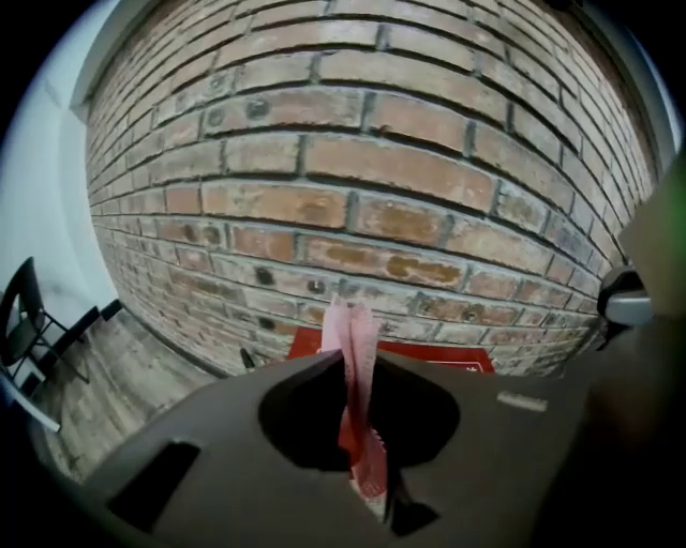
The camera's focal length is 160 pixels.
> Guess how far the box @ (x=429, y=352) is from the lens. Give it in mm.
The camera is 240mm from the box @ (x=429, y=352).
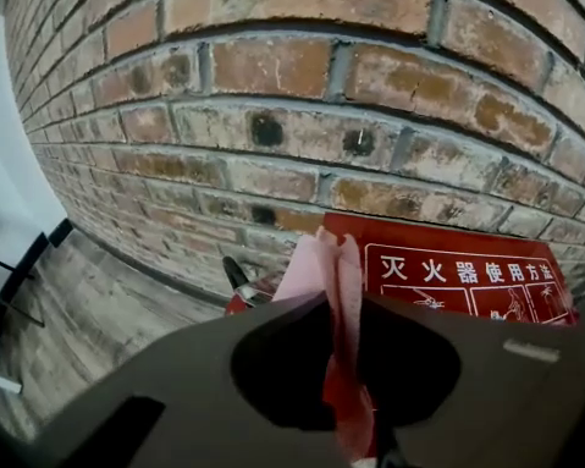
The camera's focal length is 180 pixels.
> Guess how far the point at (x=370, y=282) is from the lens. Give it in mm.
The camera is 138mm from the point at (x=370, y=282).
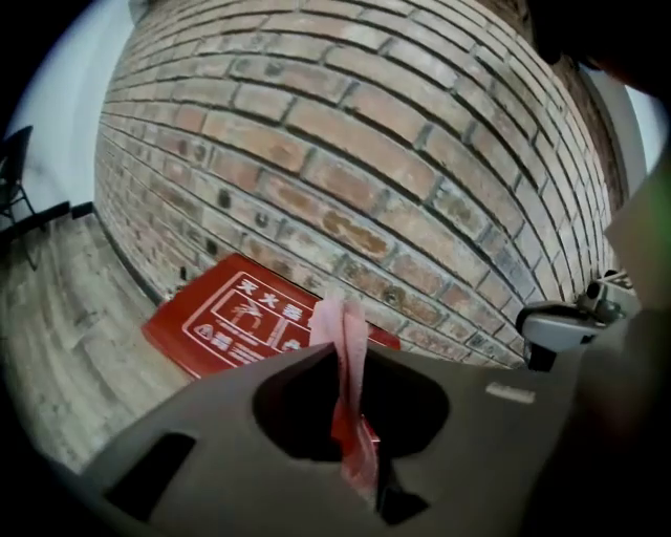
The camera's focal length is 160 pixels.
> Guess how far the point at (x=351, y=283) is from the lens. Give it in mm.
The camera is 286mm from the point at (x=351, y=283).
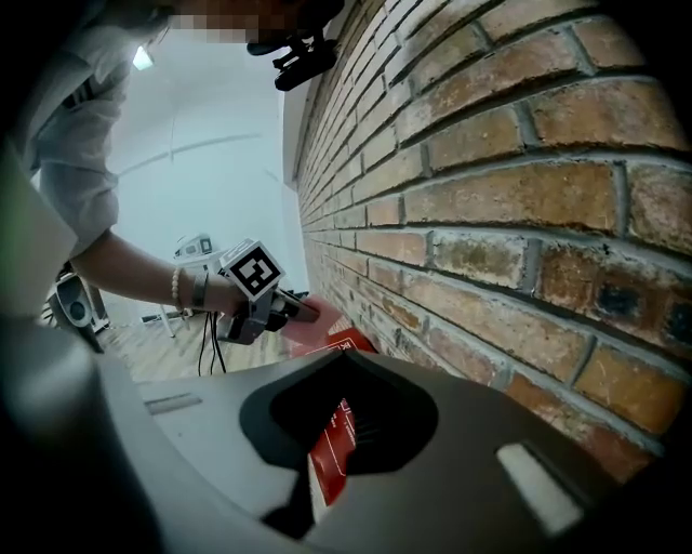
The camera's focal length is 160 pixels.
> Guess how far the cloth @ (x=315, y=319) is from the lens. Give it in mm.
The camera is 323mm from the cloth @ (x=315, y=319).
